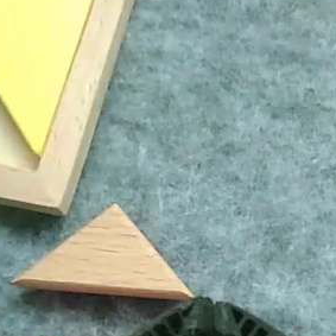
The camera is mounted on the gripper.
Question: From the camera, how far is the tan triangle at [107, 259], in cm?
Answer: The tan triangle at [107, 259] sits about 14.4 cm away.

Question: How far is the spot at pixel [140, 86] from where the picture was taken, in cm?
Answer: The depth is 17.3 cm.

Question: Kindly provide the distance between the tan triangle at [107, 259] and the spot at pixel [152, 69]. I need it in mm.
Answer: Roughly 64 mm.

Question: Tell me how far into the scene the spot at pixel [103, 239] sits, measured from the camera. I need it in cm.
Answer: 14.6 cm, roughly.

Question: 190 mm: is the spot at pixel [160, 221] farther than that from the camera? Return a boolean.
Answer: False

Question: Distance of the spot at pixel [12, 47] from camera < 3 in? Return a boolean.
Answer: False

